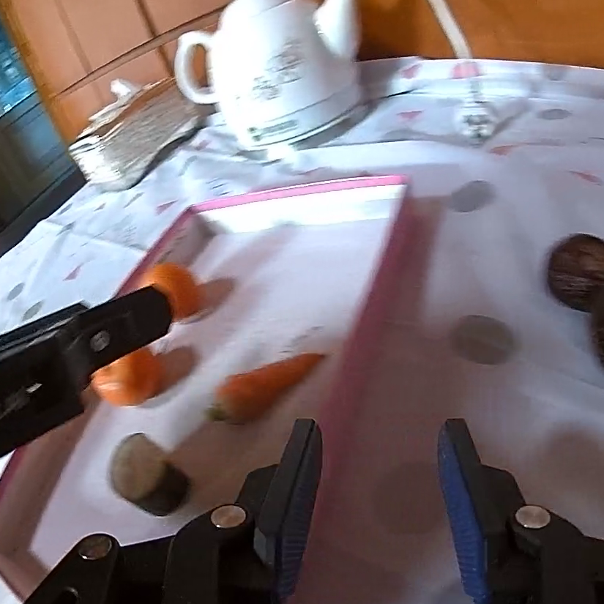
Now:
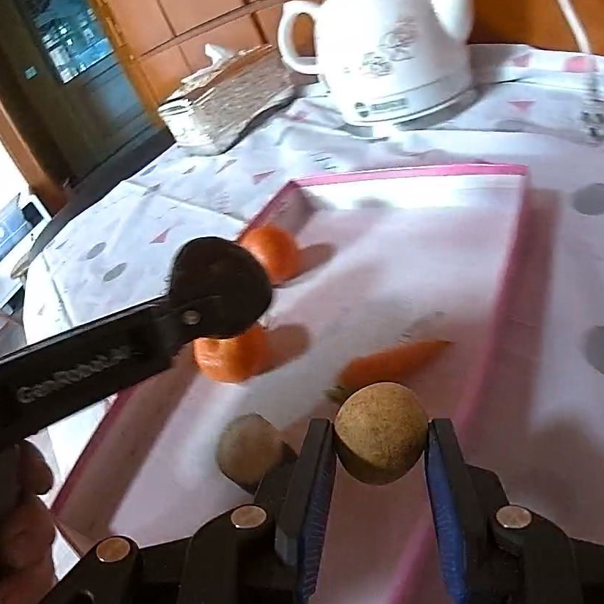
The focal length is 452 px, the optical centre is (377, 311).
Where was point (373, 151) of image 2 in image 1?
[266, 173]
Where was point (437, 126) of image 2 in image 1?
[327, 143]
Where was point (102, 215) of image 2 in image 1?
[22, 256]
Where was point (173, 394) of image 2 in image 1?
[78, 423]
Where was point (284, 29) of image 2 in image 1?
[182, 61]
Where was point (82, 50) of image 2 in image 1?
[6, 90]
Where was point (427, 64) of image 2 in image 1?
[315, 84]
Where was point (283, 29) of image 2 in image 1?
[181, 61]
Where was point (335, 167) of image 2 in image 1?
[229, 192]
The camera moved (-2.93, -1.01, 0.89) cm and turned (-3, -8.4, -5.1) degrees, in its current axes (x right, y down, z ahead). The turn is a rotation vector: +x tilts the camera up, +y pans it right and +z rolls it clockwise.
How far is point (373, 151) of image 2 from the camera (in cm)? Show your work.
Match in image 1: (266, 173)
Lens distortion: too large to triangulate
Depth ≈ 39.1 cm
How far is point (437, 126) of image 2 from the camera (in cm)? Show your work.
Match in image 1: (327, 143)
Lens distortion: too large to triangulate
Depth ≈ 40.5 cm
